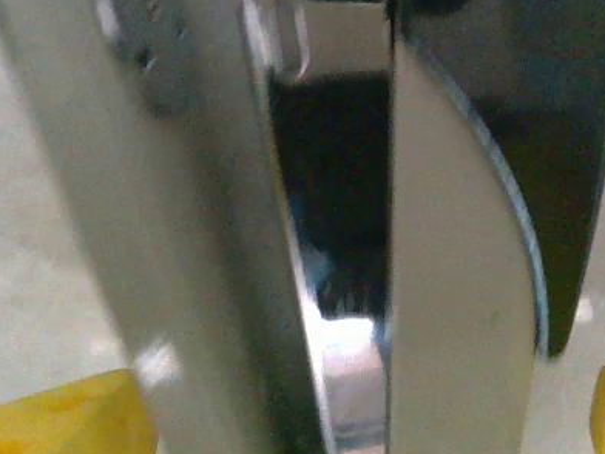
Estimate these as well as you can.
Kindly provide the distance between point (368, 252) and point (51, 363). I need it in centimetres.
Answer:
~8.5cm
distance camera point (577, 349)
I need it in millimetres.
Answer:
Roughly 108mm from the viewpoint.
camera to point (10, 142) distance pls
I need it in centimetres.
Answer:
Somewhere near 10.2cm.
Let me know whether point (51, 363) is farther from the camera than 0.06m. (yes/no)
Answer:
yes
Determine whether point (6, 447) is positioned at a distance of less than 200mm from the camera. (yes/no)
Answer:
yes
